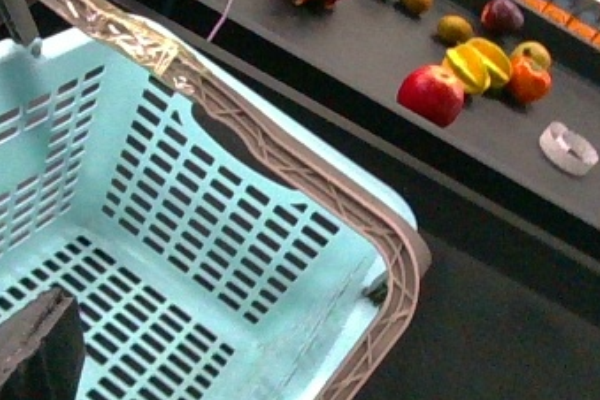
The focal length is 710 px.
Is the basket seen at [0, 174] within a radius of 20 centimetres around the gripper fingertips?
No.

